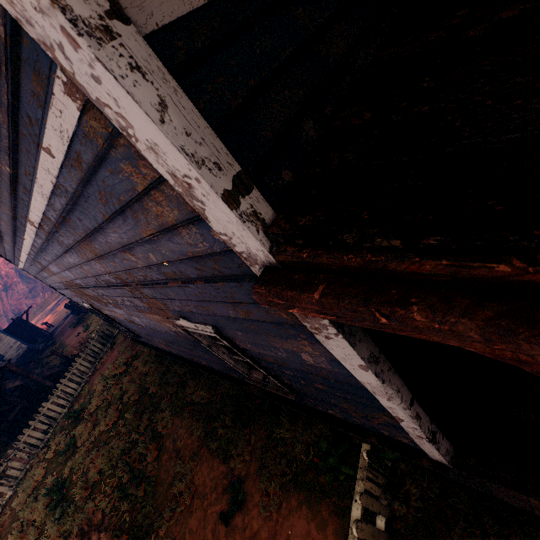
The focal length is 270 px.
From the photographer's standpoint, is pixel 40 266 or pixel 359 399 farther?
pixel 40 266

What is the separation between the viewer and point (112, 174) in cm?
125

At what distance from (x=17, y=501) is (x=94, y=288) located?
1068cm

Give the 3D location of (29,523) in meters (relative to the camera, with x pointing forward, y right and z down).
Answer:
(7.97, -7.09, 7.49)

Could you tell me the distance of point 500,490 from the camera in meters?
2.62

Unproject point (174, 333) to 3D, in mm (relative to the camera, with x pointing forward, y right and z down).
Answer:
(4316, -1531, 1018)

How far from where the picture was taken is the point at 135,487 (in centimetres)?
676

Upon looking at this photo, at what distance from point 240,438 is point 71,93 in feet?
21.2

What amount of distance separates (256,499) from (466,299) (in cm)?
569

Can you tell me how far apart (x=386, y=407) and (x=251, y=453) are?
451cm

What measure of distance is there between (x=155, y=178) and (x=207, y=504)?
22.0 feet

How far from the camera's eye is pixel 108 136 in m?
1.01

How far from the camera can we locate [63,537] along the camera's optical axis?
22.3 feet

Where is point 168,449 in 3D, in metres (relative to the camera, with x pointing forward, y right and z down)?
(7.06, -2.66, 4.69)

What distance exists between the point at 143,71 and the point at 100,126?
12.0 inches

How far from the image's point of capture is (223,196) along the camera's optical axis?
3.26ft

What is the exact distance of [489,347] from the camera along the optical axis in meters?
0.72

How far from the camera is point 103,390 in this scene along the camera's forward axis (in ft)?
36.1

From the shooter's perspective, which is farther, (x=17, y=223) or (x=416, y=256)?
(x=17, y=223)

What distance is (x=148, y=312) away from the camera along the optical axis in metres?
3.81

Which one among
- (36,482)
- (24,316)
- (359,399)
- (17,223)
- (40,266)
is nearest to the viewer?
(359,399)

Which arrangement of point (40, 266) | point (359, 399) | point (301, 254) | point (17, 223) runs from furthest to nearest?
point (40, 266)
point (17, 223)
point (359, 399)
point (301, 254)

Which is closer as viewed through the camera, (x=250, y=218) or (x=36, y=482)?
(x=250, y=218)
